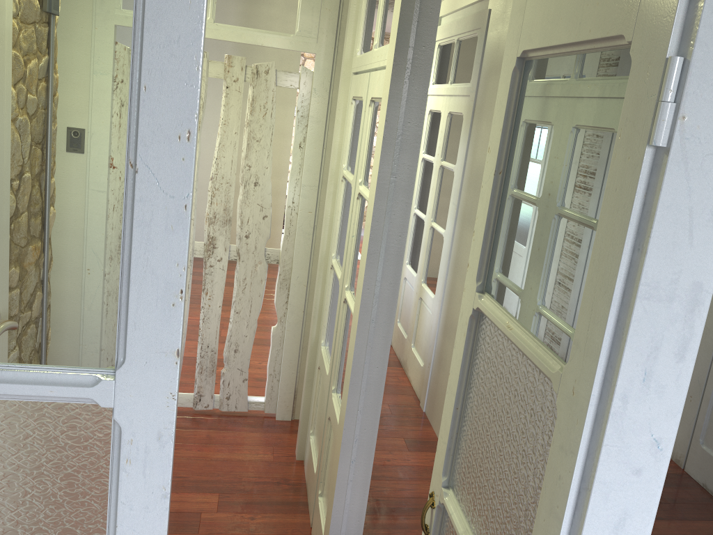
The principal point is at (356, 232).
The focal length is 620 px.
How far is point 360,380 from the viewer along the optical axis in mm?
2025

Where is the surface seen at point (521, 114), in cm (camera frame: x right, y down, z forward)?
(30, -21, 112)

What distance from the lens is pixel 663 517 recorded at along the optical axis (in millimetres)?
3303

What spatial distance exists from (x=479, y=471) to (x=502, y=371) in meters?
0.21

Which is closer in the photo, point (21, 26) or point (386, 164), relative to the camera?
point (21, 26)

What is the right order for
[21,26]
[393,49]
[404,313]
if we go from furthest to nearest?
[404,313], [393,49], [21,26]

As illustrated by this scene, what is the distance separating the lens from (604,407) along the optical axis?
0.78 m

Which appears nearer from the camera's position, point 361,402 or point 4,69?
point 4,69

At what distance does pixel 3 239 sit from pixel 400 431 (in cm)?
348

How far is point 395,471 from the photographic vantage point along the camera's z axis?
3403 mm

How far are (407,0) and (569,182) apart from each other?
3.48 ft

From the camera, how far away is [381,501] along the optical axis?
313 centimetres

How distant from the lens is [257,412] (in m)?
3.85

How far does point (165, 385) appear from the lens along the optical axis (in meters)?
0.69

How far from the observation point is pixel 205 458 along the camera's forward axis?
10.8ft

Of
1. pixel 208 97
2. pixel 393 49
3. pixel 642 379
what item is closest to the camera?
pixel 642 379

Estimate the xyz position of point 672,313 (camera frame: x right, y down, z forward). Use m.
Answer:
(0.38, 0.10, 0.75)

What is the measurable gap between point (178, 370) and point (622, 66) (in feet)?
2.22

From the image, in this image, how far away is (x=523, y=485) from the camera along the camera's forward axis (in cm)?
98

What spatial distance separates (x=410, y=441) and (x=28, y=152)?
3.45 metres

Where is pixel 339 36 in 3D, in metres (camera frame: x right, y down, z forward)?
(-0.09, -1.07, 3.35)

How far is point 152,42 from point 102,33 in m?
0.05

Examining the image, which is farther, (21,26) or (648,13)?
(648,13)
